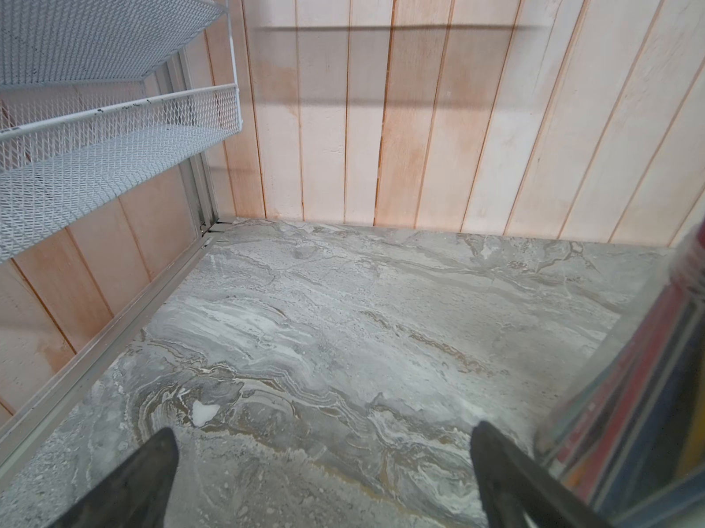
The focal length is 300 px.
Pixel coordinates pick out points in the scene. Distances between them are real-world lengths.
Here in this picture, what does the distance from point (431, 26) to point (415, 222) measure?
239 mm

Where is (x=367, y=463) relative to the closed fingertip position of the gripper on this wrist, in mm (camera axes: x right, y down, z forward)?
(19, 69, 101)

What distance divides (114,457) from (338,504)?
15.2 cm

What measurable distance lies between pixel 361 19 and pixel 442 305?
13.24 inches

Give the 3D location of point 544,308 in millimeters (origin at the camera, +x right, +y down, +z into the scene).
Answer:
(196, 43, 324)

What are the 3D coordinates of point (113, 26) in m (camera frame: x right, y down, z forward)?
(-0.181, -0.168, 0.211)

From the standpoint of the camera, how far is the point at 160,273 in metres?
0.410

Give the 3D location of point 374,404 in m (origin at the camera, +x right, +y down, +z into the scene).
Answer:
(0.016, 0.100, 0.226)

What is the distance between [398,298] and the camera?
32.6 centimetres

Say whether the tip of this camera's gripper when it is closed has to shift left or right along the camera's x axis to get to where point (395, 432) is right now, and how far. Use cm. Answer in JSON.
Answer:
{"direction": "right", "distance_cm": 3.9}

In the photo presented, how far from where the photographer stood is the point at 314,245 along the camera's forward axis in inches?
15.94

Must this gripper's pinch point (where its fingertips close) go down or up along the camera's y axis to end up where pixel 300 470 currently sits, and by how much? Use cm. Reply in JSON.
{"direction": "down", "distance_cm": 7.1}

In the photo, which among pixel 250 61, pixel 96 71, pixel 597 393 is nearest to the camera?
pixel 597 393

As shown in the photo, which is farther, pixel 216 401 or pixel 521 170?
pixel 521 170

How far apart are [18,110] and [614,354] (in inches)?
17.29

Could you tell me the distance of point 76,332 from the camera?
0.294 metres

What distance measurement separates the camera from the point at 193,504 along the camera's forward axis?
0.166 metres

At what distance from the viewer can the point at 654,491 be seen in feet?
0.463

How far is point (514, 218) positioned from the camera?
0.479m

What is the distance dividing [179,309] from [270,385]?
0.138m

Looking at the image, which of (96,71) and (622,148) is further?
(622,148)

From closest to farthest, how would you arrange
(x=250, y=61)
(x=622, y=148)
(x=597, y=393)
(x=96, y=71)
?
(x=597, y=393) < (x=96, y=71) < (x=250, y=61) < (x=622, y=148)

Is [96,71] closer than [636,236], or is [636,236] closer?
[96,71]

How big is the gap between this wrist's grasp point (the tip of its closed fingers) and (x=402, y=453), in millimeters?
133

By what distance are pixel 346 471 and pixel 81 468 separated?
17.4cm

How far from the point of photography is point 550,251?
41.3 cm

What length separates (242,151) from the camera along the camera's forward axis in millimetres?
455
